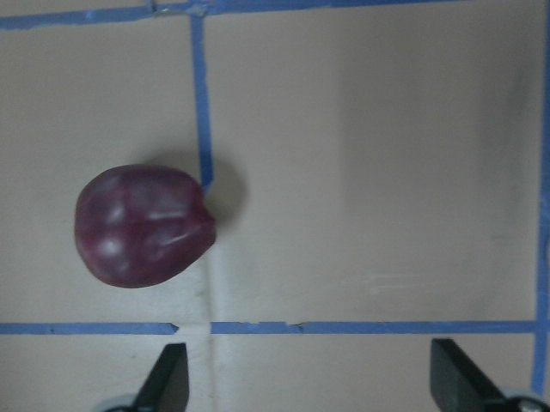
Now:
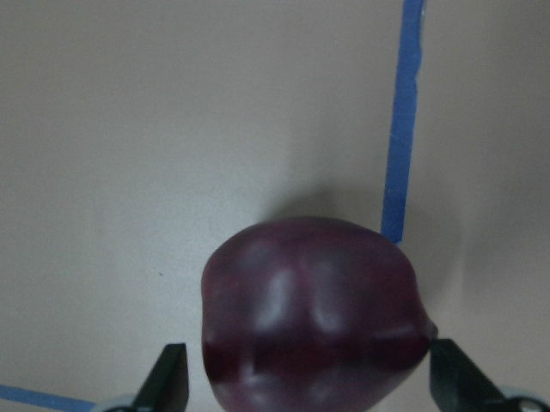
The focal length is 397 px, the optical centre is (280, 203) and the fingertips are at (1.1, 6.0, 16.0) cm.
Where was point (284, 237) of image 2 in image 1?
[119, 173]
